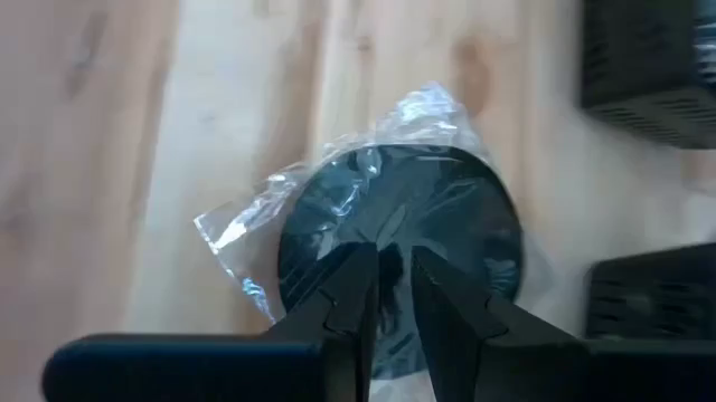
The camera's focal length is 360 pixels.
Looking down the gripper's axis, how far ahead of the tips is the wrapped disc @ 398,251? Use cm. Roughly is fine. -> Approximately 1 cm.
